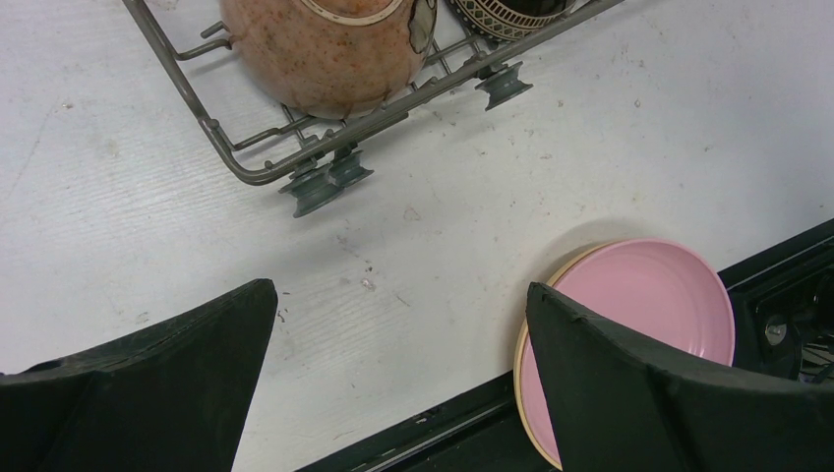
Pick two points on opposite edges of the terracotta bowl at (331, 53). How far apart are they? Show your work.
Actual size ≈ 10.2 cm
Opposite edges: (242, 59), (424, 59)
Size in pixels = 424 - 242 = 182 px
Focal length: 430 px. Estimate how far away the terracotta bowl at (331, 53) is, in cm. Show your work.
Distance = focal length · actual size / size in pixels = 430 · 10.2 / 182 = 24.1 cm
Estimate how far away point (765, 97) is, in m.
0.409
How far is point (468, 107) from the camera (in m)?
0.319
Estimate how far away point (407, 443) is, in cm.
32.4
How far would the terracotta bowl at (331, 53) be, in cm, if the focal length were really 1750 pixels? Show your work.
Distance = focal length · actual size / size in pixels = 1750 · 10.2 / 182 = 98.1 cm
